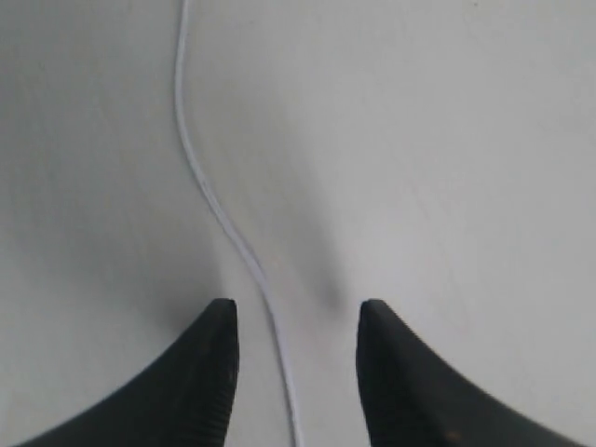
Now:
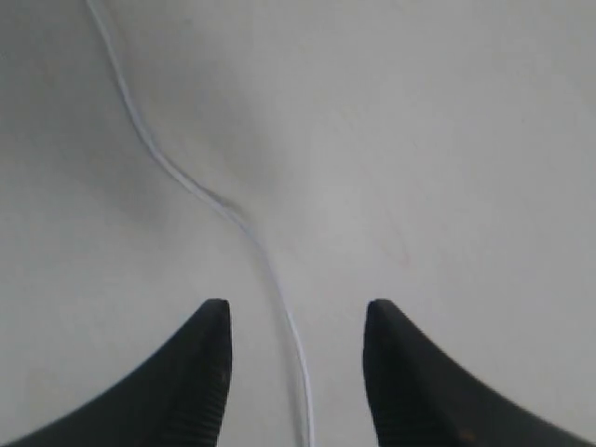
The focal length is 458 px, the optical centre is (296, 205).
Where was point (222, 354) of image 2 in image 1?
on the gripper
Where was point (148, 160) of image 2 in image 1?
[182, 165]
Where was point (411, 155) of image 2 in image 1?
[478, 204]
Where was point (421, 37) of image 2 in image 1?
[500, 75]
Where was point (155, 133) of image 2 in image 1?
[195, 135]
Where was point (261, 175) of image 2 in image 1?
[308, 201]
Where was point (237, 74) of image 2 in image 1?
[295, 83]
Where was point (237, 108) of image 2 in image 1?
[291, 121]
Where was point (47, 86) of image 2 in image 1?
[80, 63]
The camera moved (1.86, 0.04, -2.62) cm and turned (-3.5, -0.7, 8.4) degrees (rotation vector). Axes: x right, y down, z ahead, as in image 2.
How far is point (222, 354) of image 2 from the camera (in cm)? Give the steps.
Match in image 1: it moves with the camera, so can't triangulate
Estimated depth ≈ 10.5 cm
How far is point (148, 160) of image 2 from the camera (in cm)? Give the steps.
Match in image 1: (182, 165)
Lens distortion: small
Corrected for the turn = (182, 165) rotated by (3.5, 0.7, -8.4) degrees = (181, 154)
Parallax in x = 181 - 148 = 33 px
Pixels from centre = 181 - 296 = -115 px
Depth = (focal length * move right - pixels from centre * move ahead) / parallax = (458 * 1.86 - (-115) * (-2.62)) / 33 = (851.88 - 301.3) / 33 = 550.58 / 33 = 16.7 cm
